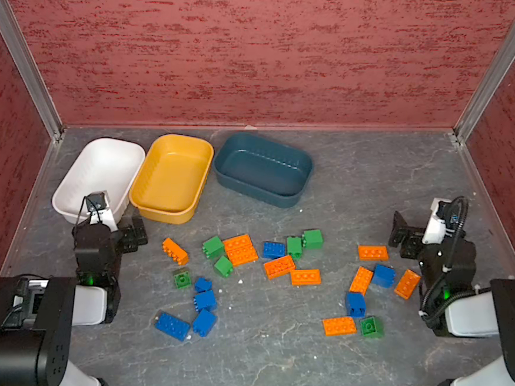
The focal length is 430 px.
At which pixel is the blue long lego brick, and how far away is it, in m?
(168, 324), 0.868 m
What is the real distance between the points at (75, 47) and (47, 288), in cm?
73.6
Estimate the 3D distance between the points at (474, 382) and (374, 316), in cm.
28.8
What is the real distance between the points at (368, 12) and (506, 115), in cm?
45.1
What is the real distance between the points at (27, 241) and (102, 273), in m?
0.406
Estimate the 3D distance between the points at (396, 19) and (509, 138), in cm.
41.5
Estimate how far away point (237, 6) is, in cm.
96.3
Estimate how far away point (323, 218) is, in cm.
105.2
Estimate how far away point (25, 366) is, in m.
0.451
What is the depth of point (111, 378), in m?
0.822
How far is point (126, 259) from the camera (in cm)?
98.5
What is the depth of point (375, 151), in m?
1.198
